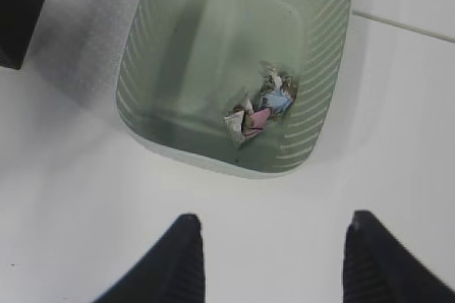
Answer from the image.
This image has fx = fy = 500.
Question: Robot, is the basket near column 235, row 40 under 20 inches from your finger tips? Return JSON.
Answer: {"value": true}

